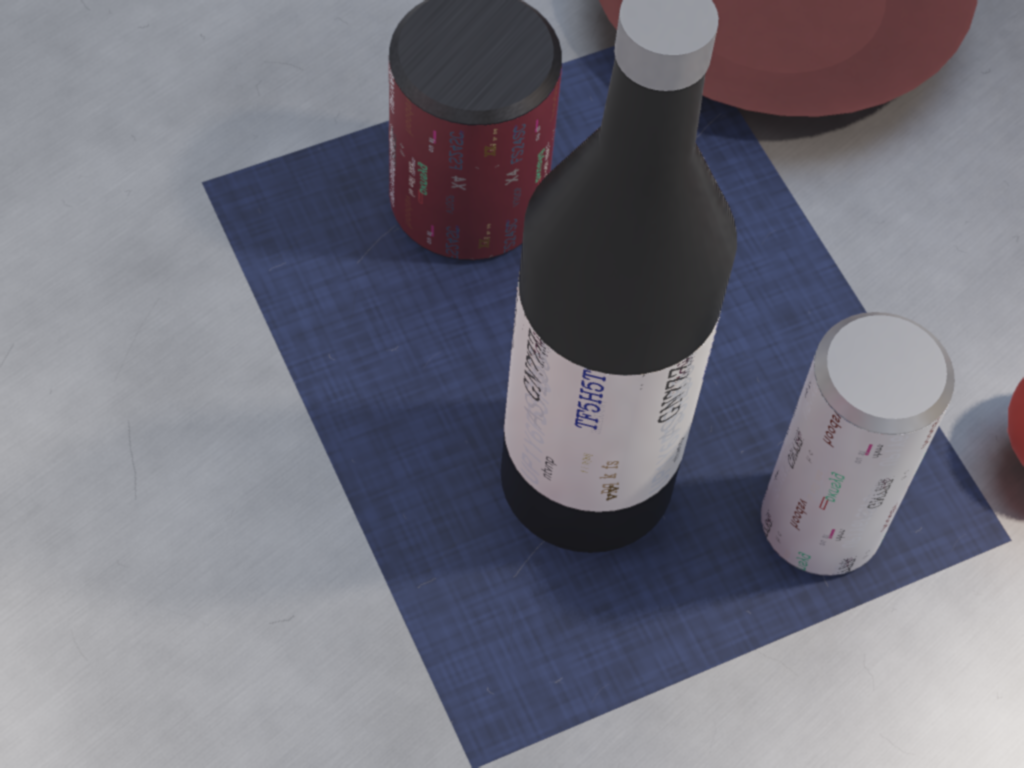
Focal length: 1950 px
How wide should I open the fingers to get around the can at pixel (x=855, y=441) (cm)?
Answer: 5.1
What is the direct line distance between the can at pixel (x=855, y=441) and the bottle at pixel (x=619, y=296) (cm)?
Answer: 12.3
